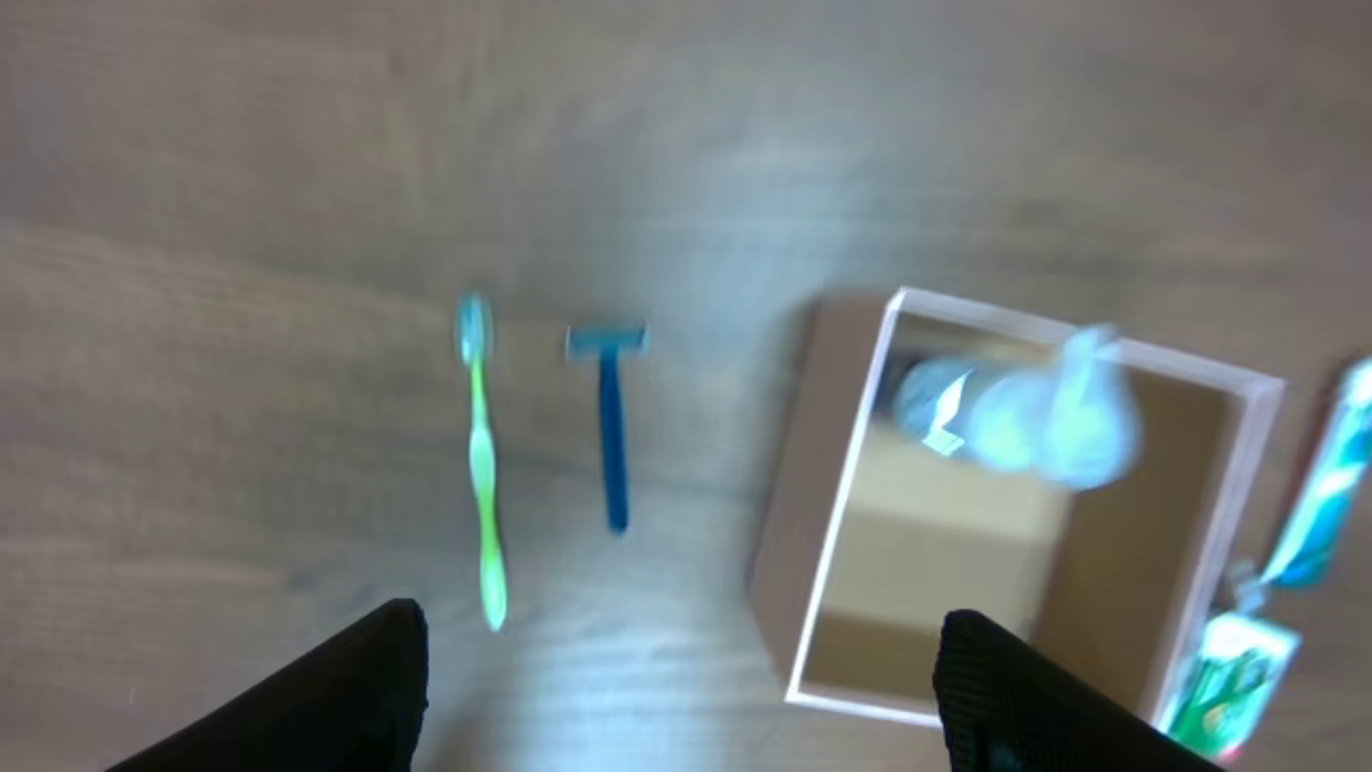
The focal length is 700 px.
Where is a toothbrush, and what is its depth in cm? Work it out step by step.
Pixel: (474, 312)
Opposite edges: (472, 294), (491, 628)
Size in pixels = √((491 - 472)² + (628 - 294)²) = 335 px
Physical size ≈ 19.0 cm
Depth = focal length · physical size / size in pixels = 700 · 19.0 / 335 = 39.7 cm
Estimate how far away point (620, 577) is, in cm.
40.3
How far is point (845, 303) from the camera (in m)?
0.35
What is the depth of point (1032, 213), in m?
0.40
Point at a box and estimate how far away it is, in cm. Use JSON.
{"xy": [907, 535], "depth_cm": 41.7}
